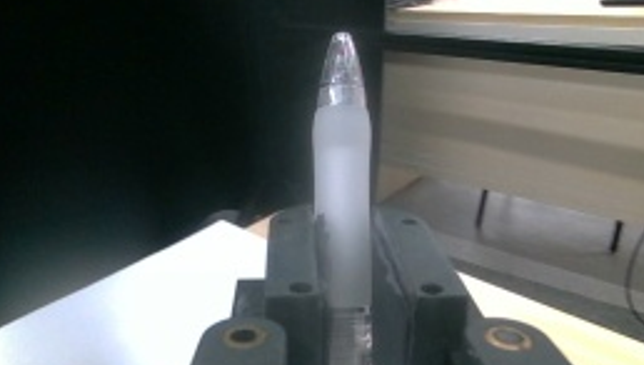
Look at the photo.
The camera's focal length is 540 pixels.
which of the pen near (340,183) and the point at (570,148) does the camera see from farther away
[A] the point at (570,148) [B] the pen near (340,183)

A

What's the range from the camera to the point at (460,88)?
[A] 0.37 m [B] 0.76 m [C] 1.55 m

C

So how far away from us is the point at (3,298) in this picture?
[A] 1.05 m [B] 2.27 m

A

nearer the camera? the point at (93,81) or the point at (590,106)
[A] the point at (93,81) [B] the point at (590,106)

A

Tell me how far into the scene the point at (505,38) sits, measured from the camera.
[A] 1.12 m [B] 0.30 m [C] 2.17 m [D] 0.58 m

A

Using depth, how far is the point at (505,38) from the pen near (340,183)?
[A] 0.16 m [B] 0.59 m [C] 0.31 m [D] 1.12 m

D

